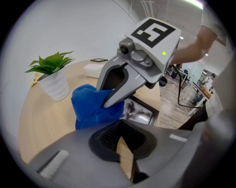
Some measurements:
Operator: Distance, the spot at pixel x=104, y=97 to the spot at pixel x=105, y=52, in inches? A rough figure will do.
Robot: roughly 49 in
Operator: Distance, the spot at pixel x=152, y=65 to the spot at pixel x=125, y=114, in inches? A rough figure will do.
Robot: roughly 5 in
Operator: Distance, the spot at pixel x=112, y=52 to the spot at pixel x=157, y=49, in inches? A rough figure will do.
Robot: roughly 56 in
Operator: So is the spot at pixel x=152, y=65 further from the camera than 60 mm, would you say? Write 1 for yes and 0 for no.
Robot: 1
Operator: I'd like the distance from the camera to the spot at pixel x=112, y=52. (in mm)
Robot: roughly 1133 mm
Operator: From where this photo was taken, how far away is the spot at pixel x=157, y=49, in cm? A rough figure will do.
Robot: roughly 6 cm
